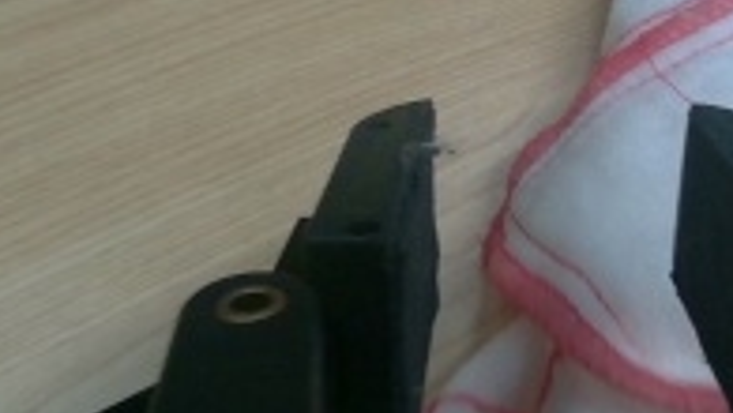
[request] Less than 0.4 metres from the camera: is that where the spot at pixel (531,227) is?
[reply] Yes
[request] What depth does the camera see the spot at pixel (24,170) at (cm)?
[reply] 17.2 centimetres
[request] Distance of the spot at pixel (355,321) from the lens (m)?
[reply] 0.077 metres
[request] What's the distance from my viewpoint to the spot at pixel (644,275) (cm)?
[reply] 13.6 centimetres
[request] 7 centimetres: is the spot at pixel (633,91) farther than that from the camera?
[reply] Yes
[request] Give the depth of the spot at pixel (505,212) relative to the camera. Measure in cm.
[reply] 16.0 centimetres
